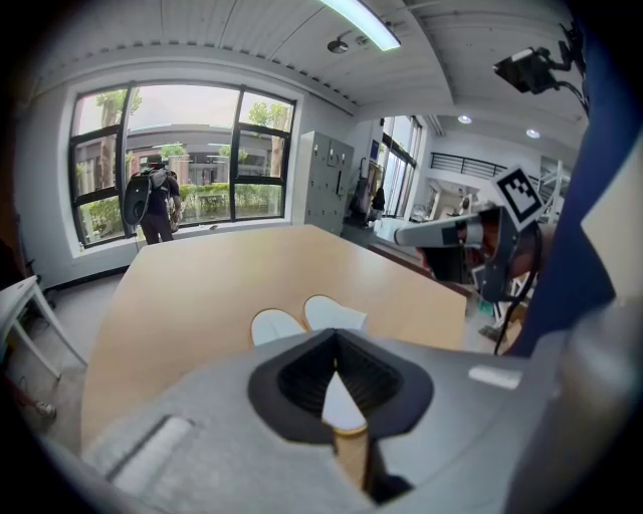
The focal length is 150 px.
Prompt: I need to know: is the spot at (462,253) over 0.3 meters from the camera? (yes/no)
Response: no

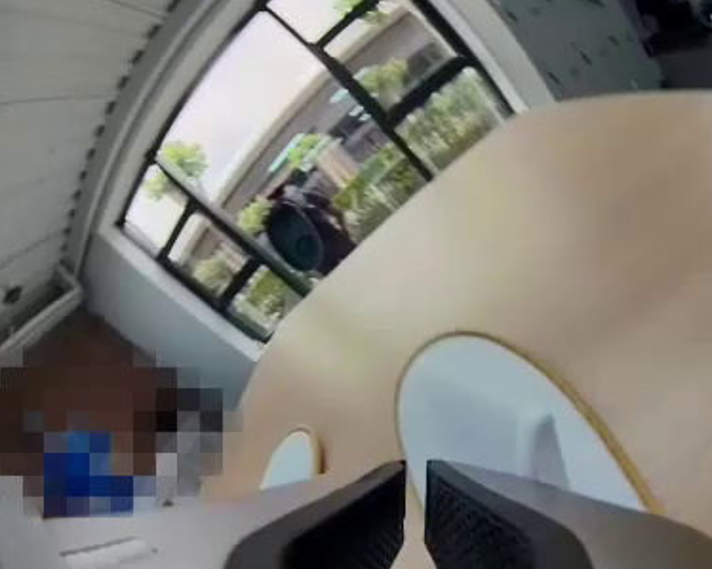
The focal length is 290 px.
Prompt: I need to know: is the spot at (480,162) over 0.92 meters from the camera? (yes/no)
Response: no

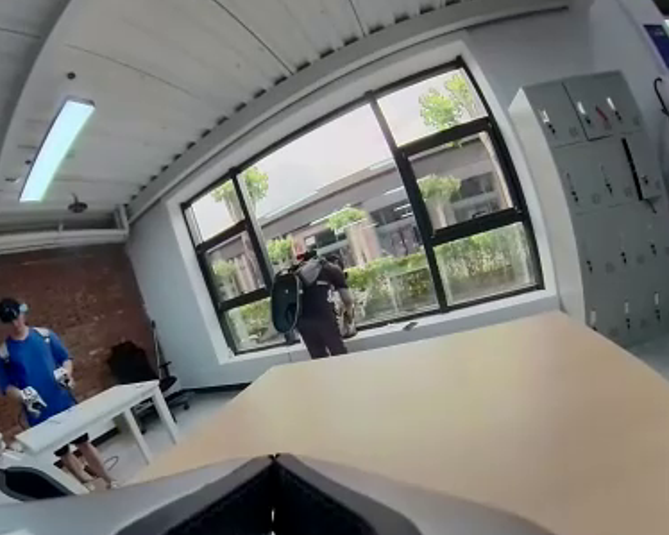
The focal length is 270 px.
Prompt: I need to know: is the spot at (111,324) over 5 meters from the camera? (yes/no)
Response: no

